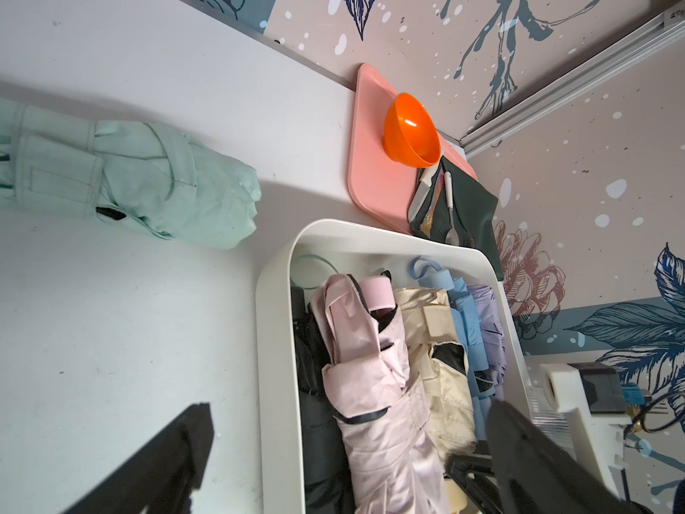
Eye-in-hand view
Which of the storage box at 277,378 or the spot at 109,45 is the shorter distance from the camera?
Going with the storage box at 277,378.

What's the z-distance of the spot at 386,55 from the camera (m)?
0.482 m.

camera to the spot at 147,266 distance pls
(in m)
It's roughly 0.219 m from the lens.

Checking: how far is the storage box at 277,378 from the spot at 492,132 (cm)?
Best guess: 75.5 cm.

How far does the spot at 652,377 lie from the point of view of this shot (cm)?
About 52.0 cm from the camera.

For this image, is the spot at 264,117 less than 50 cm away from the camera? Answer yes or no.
Yes

